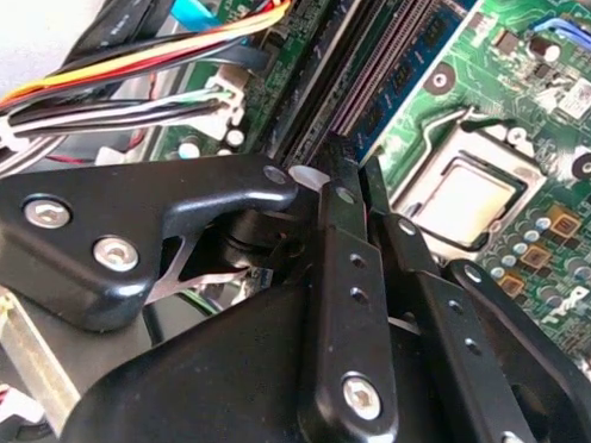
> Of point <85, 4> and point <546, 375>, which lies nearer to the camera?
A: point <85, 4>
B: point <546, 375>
B
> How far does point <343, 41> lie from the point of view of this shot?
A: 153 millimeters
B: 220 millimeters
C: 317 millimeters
A
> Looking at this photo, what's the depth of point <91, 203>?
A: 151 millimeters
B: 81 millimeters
B
